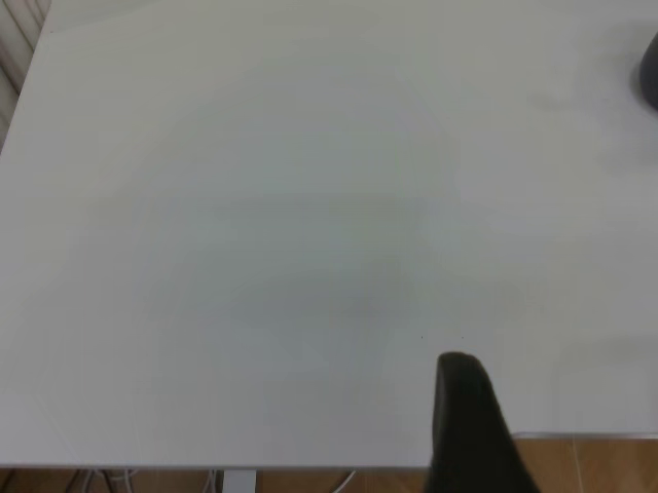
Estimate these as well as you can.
Taking 25 centimeters as the threshold, is pixel 291,298 beyond it from the camera? Return a boolean.
true
Give me the range from the camera to pixel 159,394. Roughly is fine.
48 centimeters
Estimate how far from the lens pixel 146,383 is. Roughly is fine.
48 centimeters
Distance from pixel 78,423 to pixel 564,65? Roughly is fine.
54 centimeters
